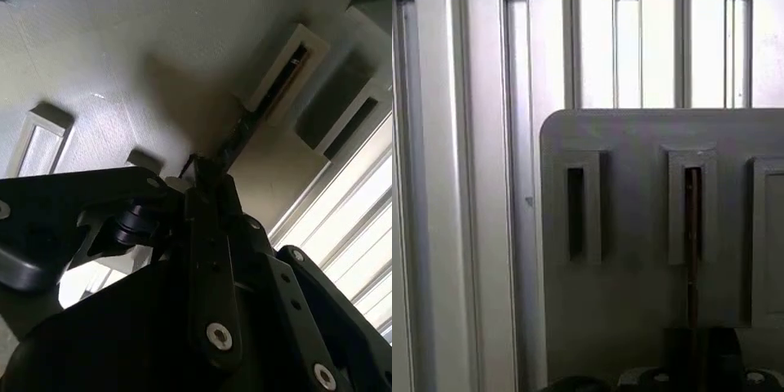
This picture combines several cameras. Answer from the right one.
Distance of the point at (428, 263) from the lens? Use centimeters. -> 18.9
Distance of the point at (527, 246) from the lens? Use centimeters. -> 18.2
Distance of the point at (720, 272) from the lens? Use centimeters. -> 16.3
Distance of the point at (416, 209) from the lens? Use centimeters. -> 18.8
Distance of the point at (511, 339) from the lens? Use centimeters. -> 18.6
Distance of the point at (470, 231) from the lens? Use centimeters. -> 18.6
Quick one: depth of the point at (615, 302)? Use centimeters. -> 17.0
